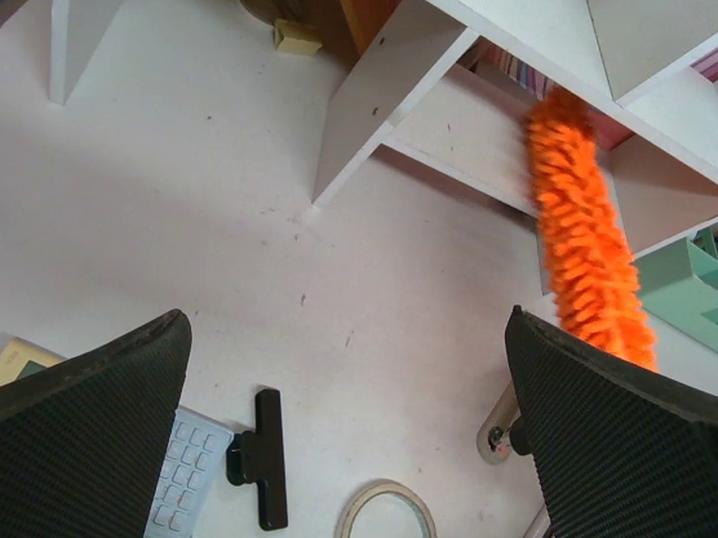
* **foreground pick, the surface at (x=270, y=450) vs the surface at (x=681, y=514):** the surface at (x=681, y=514)
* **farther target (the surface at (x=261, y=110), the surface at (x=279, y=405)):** the surface at (x=261, y=110)
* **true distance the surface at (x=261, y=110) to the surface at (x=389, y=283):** 22.5 centimetres
